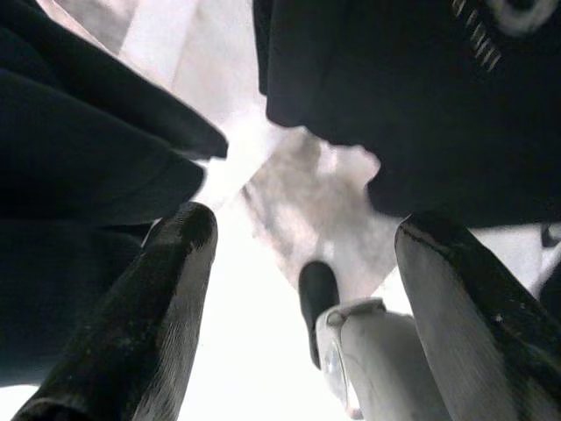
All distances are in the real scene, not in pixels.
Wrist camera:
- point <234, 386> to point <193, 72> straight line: 571 mm
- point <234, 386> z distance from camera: 619 mm
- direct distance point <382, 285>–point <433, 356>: 571 mm
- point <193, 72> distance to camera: 644 mm
